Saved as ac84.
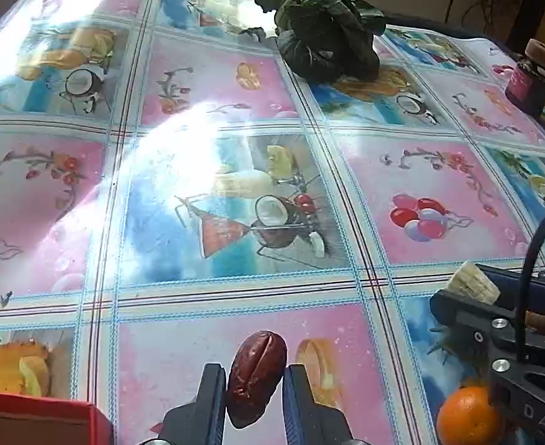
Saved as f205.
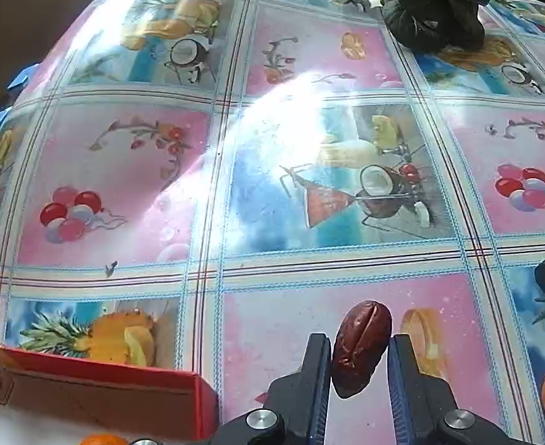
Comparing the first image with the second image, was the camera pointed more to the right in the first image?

yes

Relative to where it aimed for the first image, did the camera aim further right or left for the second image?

left

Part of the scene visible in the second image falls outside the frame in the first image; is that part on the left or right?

left

